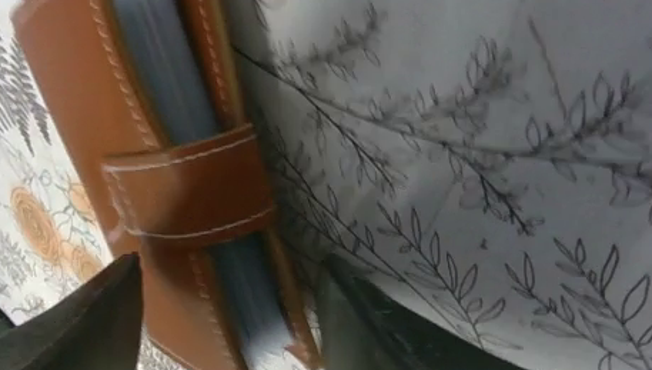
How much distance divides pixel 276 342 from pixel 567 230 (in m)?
0.073

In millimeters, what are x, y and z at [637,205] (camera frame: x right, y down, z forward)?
(48, 3, 104)

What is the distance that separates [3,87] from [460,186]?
18.5 cm

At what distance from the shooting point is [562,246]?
11.4 cm

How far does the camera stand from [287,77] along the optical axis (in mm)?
135

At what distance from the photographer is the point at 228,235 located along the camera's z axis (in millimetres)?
132

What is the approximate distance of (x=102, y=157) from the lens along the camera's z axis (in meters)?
0.138

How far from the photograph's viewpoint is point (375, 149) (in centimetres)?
12.9

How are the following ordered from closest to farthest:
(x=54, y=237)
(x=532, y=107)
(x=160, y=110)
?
(x=532, y=107), (x=160, y=110), (x=54, y=237)

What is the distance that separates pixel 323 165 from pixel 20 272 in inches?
9.16

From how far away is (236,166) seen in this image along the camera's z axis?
12.8 centimetres

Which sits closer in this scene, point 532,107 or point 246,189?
point 532,107

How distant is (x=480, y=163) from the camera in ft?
0.383

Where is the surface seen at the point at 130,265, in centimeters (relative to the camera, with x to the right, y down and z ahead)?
(-4.2, 1.7, 12.8)

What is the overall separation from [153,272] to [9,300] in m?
0.245

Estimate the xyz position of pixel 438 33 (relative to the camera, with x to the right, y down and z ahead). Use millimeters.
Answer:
(19, -26, 111)

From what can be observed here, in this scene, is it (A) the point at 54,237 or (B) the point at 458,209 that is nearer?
(B) the point at 458,209

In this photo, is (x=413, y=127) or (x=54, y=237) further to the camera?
(x=54, y=237)

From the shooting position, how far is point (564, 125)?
0.105 meters

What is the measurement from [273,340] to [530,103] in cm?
8.2

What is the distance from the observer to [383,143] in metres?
0.127

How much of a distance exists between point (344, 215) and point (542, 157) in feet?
0.156

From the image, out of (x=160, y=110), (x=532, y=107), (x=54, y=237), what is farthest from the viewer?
(x=54, y=237)
